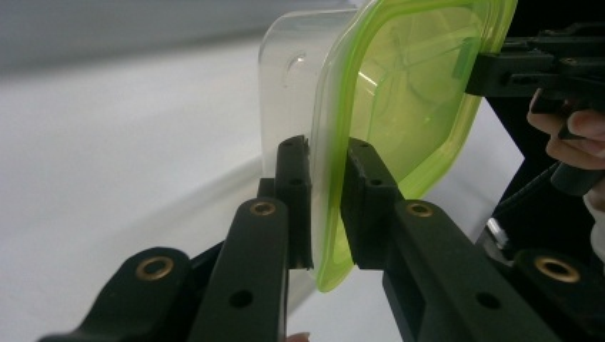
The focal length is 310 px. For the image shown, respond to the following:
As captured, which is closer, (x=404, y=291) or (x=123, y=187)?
(x=404, y=291)

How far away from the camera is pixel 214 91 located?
0.211 m

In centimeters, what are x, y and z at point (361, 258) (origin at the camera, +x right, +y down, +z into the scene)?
(1.7, 2.6, 9.1)

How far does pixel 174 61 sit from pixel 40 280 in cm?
14.0

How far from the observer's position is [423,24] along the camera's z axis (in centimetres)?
15.9

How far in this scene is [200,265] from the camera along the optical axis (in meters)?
0.068

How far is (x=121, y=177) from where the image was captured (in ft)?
0.527

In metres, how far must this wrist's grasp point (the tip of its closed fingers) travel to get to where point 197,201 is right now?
0.099

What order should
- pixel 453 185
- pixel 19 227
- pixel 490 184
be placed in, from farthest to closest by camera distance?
pixel 490 184 → pixel 453 185 → pixel 19 227

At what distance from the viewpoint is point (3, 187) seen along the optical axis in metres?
0.133

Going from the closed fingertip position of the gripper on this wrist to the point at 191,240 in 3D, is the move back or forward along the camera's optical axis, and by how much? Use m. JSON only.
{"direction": "forward", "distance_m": 0.061}

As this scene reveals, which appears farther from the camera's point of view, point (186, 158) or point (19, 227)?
point (186, 158)

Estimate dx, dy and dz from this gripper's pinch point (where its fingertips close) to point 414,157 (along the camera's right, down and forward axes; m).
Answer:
(0.070, -0.005, 0.100)

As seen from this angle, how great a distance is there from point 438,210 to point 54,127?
0.576ft

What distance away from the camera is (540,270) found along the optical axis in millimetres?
61

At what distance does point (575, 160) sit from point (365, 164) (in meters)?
0.199

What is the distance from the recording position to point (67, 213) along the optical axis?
143 millimetres

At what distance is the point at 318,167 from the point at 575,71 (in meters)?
0.155

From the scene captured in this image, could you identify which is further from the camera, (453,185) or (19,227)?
(453,185)

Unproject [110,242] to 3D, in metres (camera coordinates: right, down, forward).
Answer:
(-0.092, 0.035, 0.148)

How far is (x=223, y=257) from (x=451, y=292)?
1.65 inches

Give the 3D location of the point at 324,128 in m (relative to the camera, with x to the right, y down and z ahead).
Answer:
(0.007, -0.013, 0.098)

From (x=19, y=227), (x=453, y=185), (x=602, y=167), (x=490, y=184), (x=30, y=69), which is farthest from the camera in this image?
(x=490, y=184)

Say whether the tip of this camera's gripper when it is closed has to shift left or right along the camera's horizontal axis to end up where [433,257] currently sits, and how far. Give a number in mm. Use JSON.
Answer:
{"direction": "right", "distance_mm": 21}

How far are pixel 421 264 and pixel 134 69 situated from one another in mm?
192

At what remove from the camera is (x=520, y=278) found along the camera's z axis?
0.202 ft

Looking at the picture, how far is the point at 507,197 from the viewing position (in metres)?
0.419
